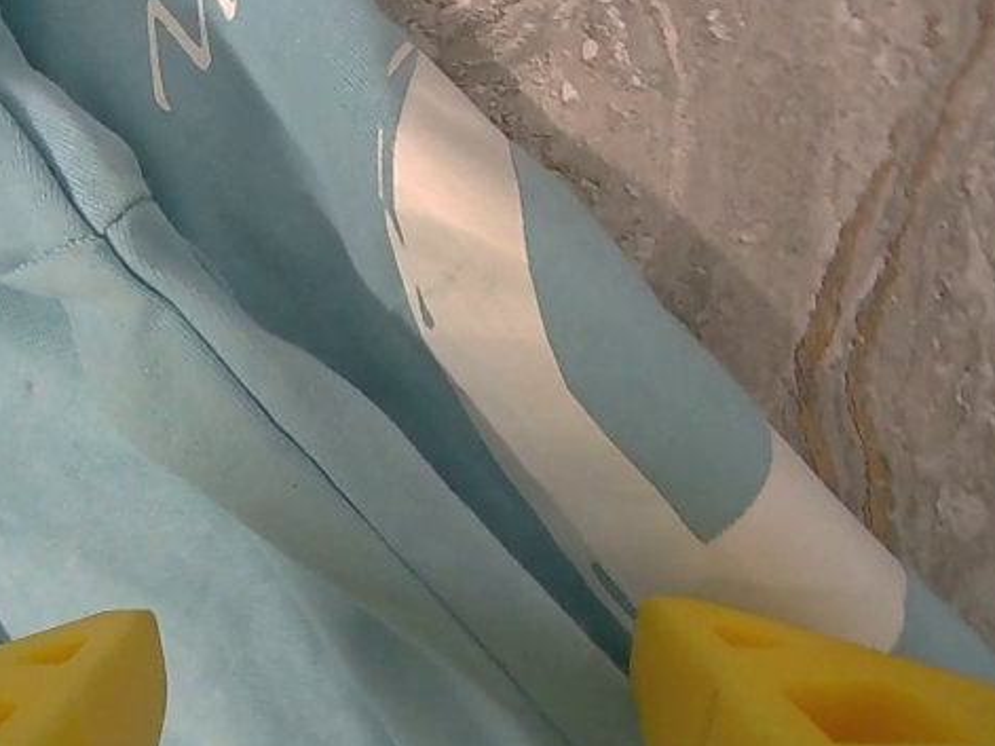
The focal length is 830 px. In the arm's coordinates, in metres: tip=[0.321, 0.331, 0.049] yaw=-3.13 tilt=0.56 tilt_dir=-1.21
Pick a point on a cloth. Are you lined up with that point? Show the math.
Cloth: pixel (134, 286)
Going straight down, the gripper lands at: (413, 620)
Offset right in the picture: about -0.031 m
Offset up in the picture: about 0.042 m
Picture right, in the arm's axes = (cos(yaw), sin(yaw)) = (cos(-3.13), sin(-3.13)) = (-1.000, -0.012)
Picture up, in the arm's axes = (-sin(yaw), cos(yaw)) = (0.012, -1.000)
Move = offset right * picture right + offset up * picture up = -0.031 * (-1.000, -0.012) + 0.042 * (0.012, -1.000) = (0.032, -0.042) m
Target = tip + move = (0.321, 0.331) + (0.032, -0.042) = (0.353, 0.289) m
Length of the move = sqrt(0.032^2 + (-0.042)^2) = 0.053 m
Lined up (within 0.02 m)? 0.053 >= 0.02, so no
